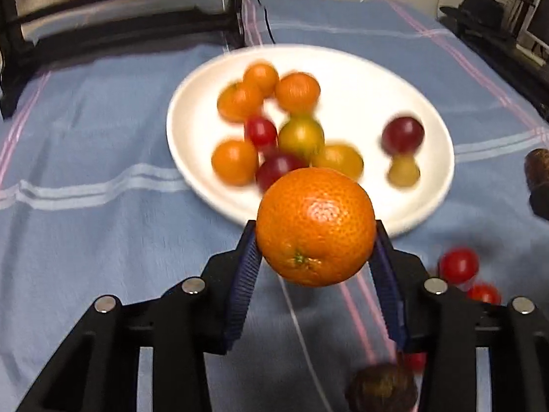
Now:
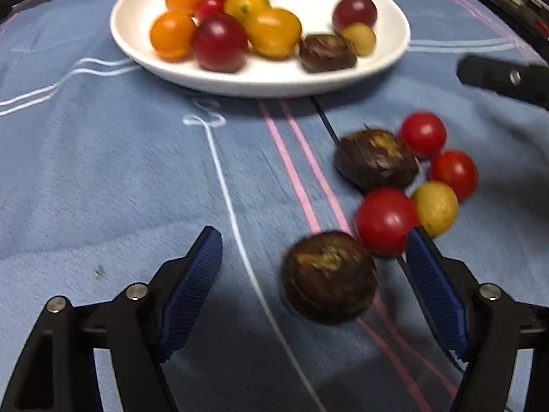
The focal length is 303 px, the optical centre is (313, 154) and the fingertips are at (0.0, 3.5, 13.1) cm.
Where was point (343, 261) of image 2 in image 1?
[395, 387]
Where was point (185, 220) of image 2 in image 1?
[266, 353]
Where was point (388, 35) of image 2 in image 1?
[434, 160]
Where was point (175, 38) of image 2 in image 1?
[238, 168]
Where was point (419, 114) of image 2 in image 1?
[458, 251]
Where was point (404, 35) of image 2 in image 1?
[449, 160]
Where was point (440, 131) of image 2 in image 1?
[473, 265]
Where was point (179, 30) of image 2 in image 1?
[242, 159]
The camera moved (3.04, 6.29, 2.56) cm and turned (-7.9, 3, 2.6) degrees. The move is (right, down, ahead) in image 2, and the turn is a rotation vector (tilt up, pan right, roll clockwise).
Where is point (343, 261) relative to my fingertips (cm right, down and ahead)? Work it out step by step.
Match in image 1: (395, 387)
Lens distortion: too large to triangulate
Depth by eye ≈ 11.5 cm
Right of the camera ≈ 1.2 cm
Down from the camera ≈ 4.3 cm
From the fingertips = (right, down, depth) - fingertips = (1.2, 4.3, 11.5) - (0.0, 3.5, 13.1) = (1.2, 0.8, -1.6) cm
Would the fingertips close on that exact spot? yes
